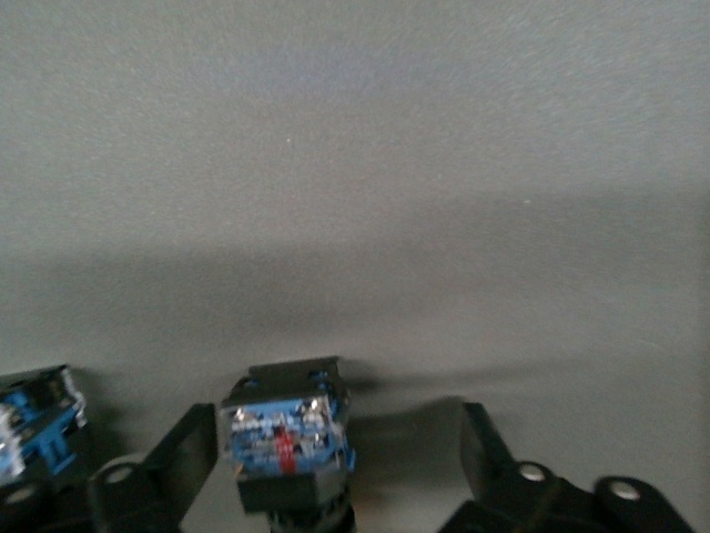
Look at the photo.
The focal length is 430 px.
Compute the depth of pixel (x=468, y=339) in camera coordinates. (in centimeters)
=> It's roughly 14.9 cm from the lens.
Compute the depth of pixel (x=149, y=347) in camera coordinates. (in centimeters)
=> It's 15.5 cm away.
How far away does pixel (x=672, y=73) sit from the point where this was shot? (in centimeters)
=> That's 12.6 cm.
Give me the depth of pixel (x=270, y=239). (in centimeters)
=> Close to 14.4 cm.
